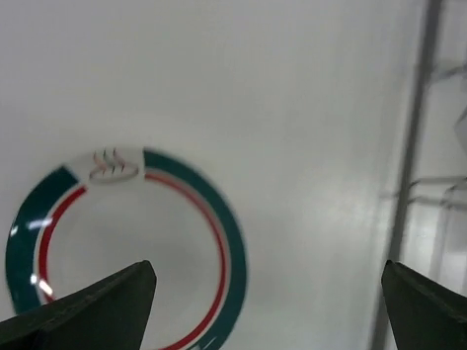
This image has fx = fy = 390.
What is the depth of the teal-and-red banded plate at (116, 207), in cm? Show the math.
Physical size ≈ 20.8 cm
Edges: (30, 192), (234, 324)
Size in pixels = √((234 - 30)² + (324 - 192)²) = 243 px
Depth = focal length · physical size / size in pixels = 390 · 20.8 / 243 = 33.4 cm
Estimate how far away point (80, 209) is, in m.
0.33
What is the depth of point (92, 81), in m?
0.33
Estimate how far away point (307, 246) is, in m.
0.34
